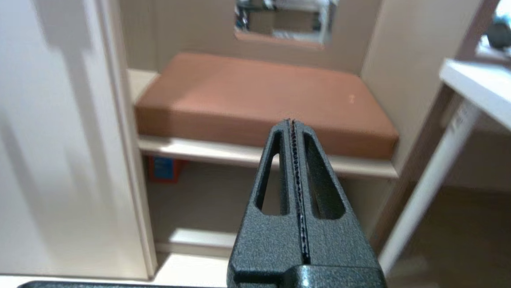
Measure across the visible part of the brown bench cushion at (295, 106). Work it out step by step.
Actual size: about 67.3 cm
Opposite edges: (145, 91), (387, 116)
Apparent size = sqrt((387 - 145)^2 + (116 - 91)^2) = 243 px
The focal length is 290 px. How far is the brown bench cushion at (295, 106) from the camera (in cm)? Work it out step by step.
Distance = focal length * actual size / apparent size = 290 * 67.3 / 243 = 80.3 cm
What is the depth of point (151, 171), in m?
1.071
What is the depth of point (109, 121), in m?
0.560
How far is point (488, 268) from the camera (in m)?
1.064
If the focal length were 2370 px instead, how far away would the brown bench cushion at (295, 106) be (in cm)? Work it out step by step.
Distance = focal length * actual size / apparent size = 2370 * 67.3 / 243 = 656.4 cm
